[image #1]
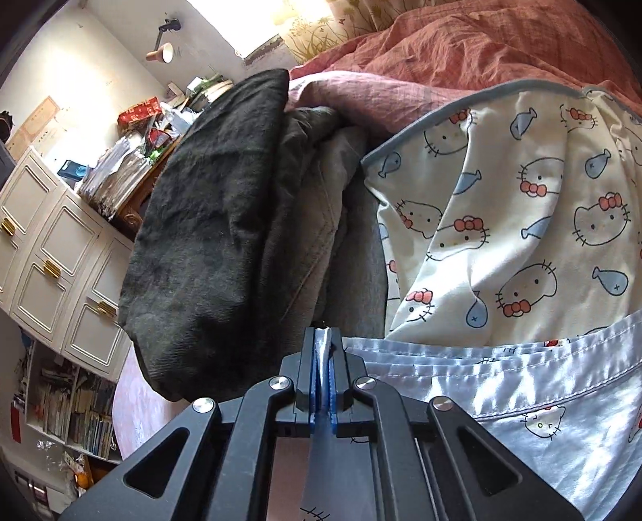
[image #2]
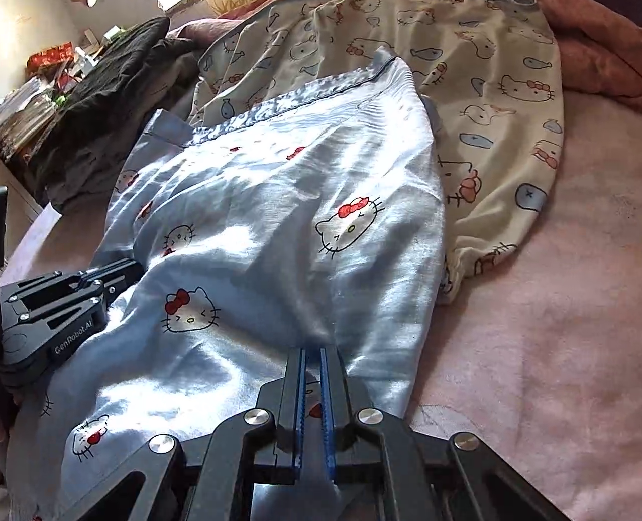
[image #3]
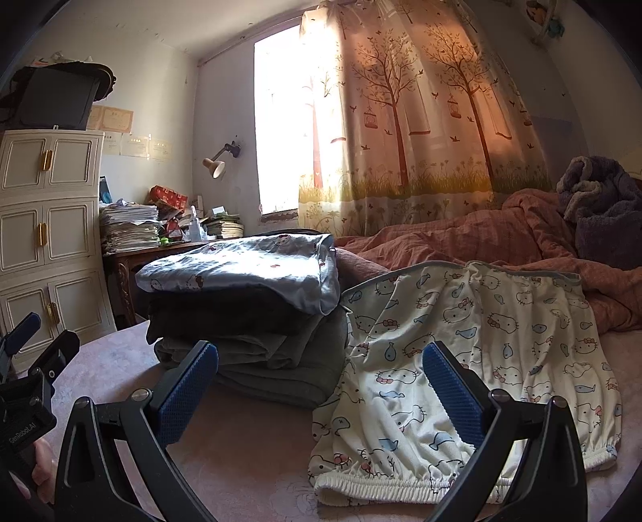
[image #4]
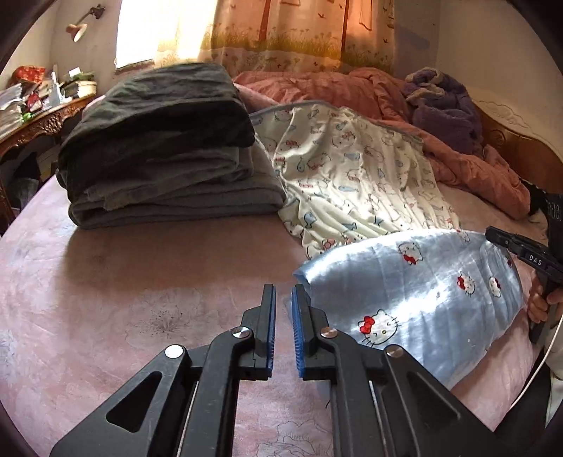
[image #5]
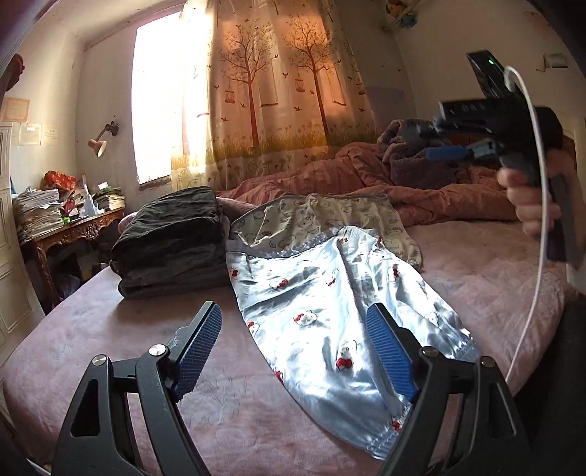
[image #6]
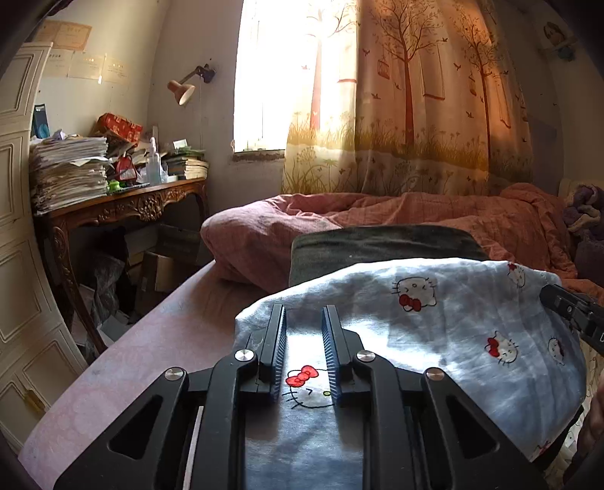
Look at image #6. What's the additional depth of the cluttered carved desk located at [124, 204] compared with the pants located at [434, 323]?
By about 52.4 cm.

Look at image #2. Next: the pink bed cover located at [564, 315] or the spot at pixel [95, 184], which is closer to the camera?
the pink bed cover located at [564, 315]

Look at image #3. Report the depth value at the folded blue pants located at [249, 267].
28.6 cm.

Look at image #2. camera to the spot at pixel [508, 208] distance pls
I'd say 13.5 cm.

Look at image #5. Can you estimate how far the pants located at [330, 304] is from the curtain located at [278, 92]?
~145.7 cm

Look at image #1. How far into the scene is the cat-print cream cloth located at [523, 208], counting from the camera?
Estimated at 11.9 cm.

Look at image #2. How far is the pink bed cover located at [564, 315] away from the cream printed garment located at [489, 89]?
It's about 21.1 cm.

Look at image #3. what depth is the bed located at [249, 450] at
Roughly 17.5 cm from the viewpoint.

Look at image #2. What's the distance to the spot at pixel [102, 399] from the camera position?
11.6 cm or so.

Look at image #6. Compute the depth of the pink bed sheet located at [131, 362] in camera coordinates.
About 25.0 cm from the camera.

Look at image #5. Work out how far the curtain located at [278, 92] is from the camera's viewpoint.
Somewhere near 124.1 cm.

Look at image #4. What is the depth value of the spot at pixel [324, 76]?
The camera is 72.0 cm from the spot at pixel [324, 76].

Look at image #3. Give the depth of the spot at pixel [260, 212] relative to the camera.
Roughly 155.3 cm from the viewpoint.

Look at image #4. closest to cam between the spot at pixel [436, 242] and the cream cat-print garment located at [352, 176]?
I'd say the spot at pixel [436, 242].

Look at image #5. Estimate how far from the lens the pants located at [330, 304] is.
26.9 cm or so.

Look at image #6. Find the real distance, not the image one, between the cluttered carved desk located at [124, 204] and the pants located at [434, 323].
Looks like 90.0 cm.

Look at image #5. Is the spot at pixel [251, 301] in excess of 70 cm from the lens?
no

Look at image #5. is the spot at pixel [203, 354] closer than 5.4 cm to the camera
no

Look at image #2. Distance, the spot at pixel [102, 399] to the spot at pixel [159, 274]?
I'd say 7.5 cm.

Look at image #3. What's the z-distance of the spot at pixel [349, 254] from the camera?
Roughly 50.3 cm from the viewpoint.

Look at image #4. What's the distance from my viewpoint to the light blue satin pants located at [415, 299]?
It's roughly 14.6 cm from the lens.

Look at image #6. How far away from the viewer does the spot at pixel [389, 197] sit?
That's 87.0 cm.

